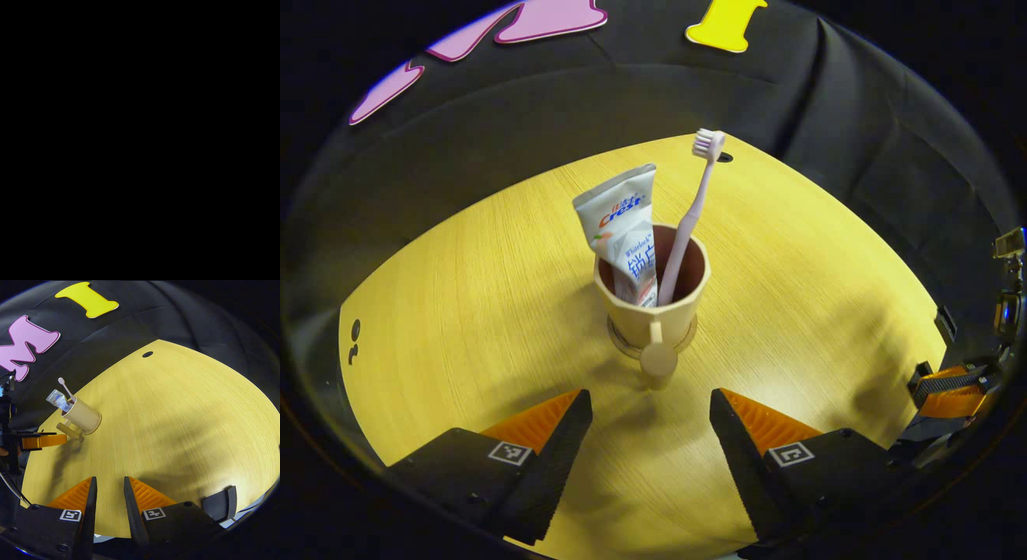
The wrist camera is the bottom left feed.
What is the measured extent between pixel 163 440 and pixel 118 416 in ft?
0.510

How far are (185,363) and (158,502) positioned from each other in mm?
364

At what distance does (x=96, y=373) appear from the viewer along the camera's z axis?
24.23 inches

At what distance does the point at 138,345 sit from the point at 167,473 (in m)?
0.647

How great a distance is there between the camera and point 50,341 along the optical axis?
1.155ft

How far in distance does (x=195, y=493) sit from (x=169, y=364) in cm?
37.5

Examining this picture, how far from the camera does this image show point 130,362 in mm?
511

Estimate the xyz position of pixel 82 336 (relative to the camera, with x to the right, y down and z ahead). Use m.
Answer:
(-0.221, -0.443, 0.415)

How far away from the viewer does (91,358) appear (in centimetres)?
53.0

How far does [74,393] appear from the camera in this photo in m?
0.669

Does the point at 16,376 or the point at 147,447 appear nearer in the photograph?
the point at 147,447

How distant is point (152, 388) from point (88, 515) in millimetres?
328

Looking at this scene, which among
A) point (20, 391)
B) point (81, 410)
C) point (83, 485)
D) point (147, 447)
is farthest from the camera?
point (20, 391)

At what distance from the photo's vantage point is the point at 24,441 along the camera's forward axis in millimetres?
187

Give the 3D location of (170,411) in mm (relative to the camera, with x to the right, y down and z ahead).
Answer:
(63, -19, 256)

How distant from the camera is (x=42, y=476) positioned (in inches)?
13.80

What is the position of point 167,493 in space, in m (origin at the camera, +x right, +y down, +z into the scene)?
(0.052, 0.123, 0.160)

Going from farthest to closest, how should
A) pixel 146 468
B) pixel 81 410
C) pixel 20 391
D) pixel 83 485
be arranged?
1. pixel 20 391
2. pixel 81 410
3. pixel 146 468
4. pixel 83 485

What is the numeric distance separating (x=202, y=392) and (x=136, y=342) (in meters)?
0.501

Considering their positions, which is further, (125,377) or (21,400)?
(21,400)

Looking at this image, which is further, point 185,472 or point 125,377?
point 125,377

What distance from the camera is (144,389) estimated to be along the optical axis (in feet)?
1.131

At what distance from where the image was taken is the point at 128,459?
0.775 ft
